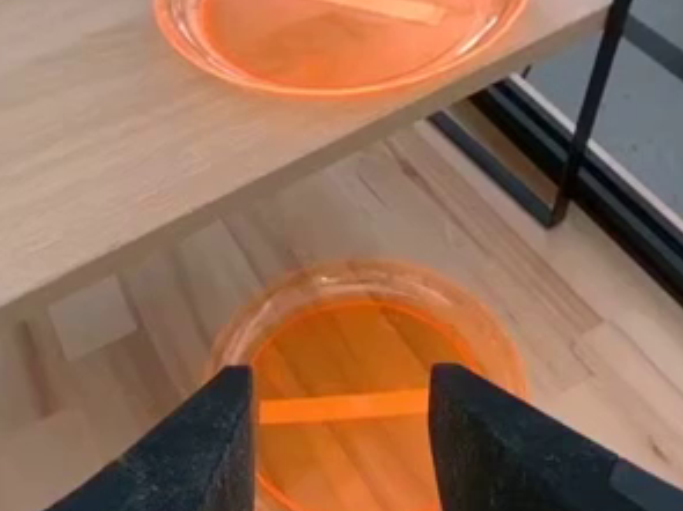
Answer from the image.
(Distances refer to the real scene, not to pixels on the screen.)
Straight-line distance, the point at (x=309, y=412) to the point at (x=482, y=107): 23 cm.
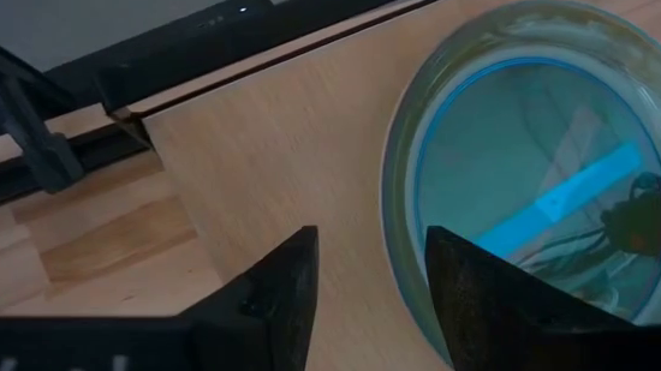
Straight-line distance, the point at (x=146, y=226) to the point at (x=412, y=138): 20 cm.
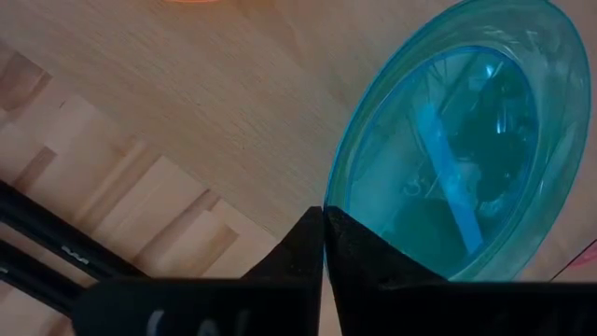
Straight-line distance, the point at (x=135, y=44) to the point at (x=509, y=171): 20 cm.
